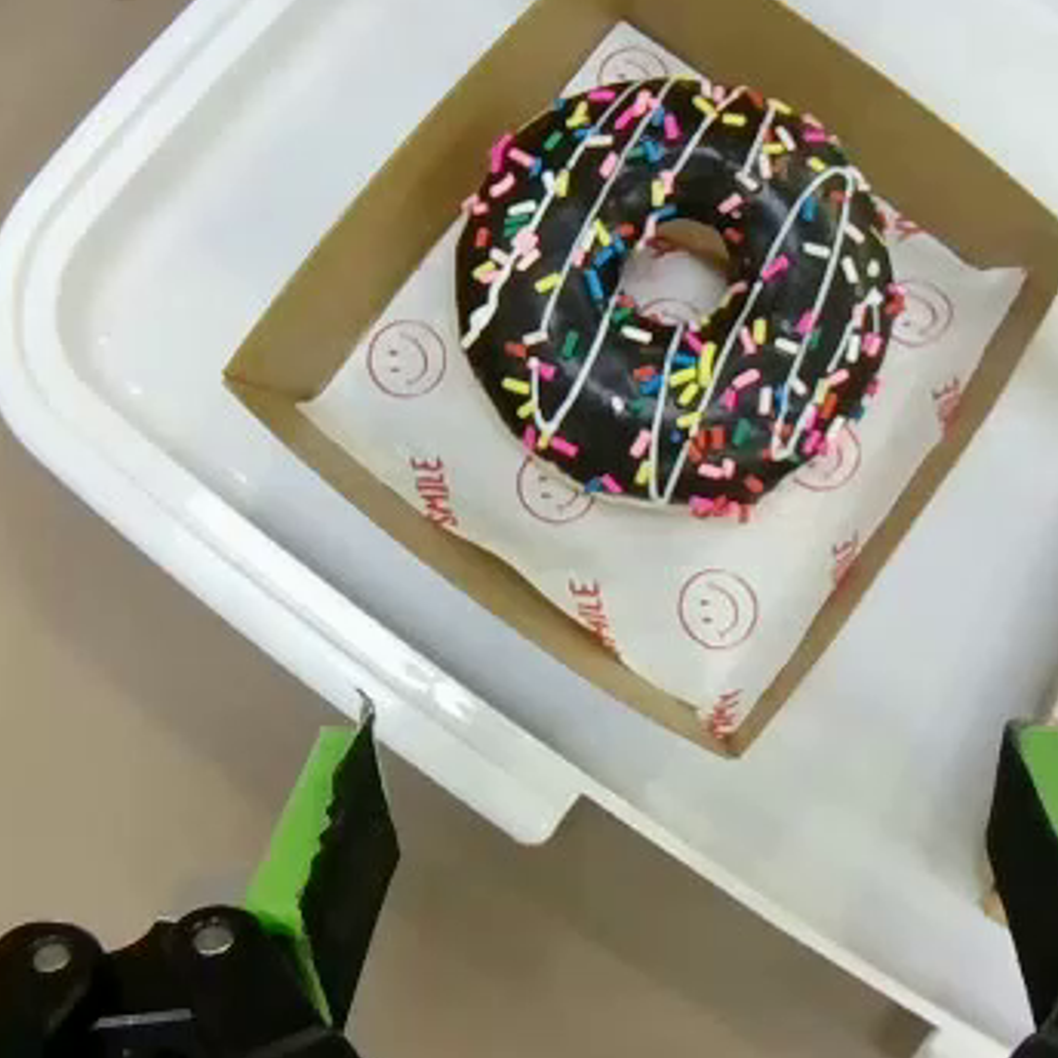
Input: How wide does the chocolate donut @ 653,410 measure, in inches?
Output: 3.5 inches
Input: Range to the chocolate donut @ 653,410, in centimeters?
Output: 21.5 centimeters
